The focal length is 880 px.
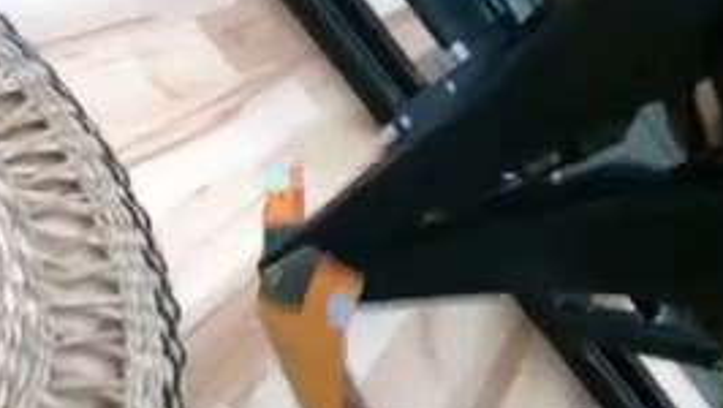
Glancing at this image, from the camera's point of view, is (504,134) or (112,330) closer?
(504,134)

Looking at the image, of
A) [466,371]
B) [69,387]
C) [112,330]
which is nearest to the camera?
[69,387]

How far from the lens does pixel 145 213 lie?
1.379ft

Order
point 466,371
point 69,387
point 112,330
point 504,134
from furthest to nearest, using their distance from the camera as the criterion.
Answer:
point 466,371, point 112,330, point 69,387, point 504,134

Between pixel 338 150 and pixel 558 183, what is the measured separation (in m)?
0.447

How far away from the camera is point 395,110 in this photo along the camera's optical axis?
0.644 metres

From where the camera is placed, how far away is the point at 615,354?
68.5 cm

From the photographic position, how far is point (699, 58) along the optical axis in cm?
12.4

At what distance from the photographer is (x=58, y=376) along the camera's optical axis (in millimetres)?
335

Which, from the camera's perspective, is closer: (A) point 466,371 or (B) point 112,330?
(B) point 112,330

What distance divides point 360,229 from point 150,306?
26.5 cm

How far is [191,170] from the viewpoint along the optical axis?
469 millimetres

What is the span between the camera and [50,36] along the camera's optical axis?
447 mm

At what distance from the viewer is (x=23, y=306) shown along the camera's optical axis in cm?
34.2

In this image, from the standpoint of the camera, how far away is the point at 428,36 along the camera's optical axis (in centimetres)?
79.3

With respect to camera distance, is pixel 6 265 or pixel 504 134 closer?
pixel 504 134

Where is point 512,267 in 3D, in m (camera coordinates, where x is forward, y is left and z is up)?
(0.141, -0.025, -0.010)

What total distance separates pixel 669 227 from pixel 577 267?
0.016m

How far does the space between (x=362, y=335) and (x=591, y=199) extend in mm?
369

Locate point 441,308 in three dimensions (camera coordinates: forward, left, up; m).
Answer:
(0.578, -0.054, -0.070)

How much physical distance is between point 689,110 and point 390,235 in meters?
0.051

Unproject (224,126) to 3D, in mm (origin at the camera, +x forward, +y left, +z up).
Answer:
(512, 76, 42)
